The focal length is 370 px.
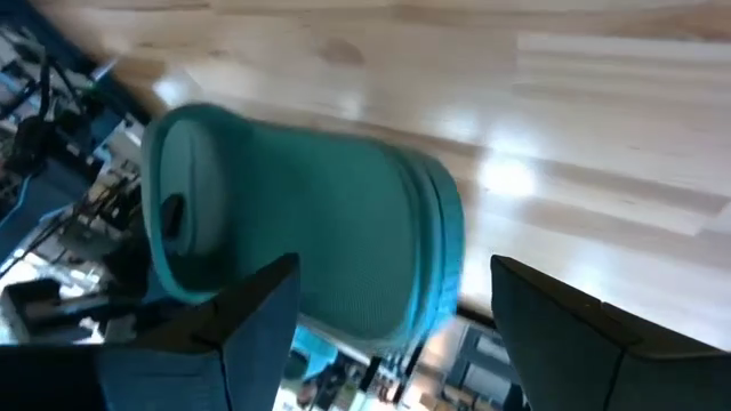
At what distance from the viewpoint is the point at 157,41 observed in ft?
1.144

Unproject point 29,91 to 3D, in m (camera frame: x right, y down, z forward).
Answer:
(-0.397, -0.138, 0.428)

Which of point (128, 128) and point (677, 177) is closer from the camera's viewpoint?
point (677, 177)

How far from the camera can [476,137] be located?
0.250 meters

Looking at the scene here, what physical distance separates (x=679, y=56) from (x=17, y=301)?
1.287 feet

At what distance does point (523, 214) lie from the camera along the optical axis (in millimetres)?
299

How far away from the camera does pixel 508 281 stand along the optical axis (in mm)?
92

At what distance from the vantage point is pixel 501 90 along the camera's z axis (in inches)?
8.20

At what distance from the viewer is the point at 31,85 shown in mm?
429

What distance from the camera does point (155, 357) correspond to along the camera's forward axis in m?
0.042

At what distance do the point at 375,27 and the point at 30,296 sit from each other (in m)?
0.283

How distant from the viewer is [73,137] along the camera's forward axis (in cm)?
46.8

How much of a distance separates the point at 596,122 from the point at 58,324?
350 mm

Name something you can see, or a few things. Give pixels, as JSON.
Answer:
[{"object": "slide", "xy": [308, 227]}]

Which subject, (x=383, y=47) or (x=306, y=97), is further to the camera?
(x=306, y=97)

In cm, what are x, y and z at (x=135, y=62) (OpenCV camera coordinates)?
(-26.1, -16.5, 41.1)

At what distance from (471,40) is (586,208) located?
14.7cm

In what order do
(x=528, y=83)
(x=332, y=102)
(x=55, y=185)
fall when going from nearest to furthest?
(x=528, y=83)
(x=332, y=102)
(x=55, y=185)
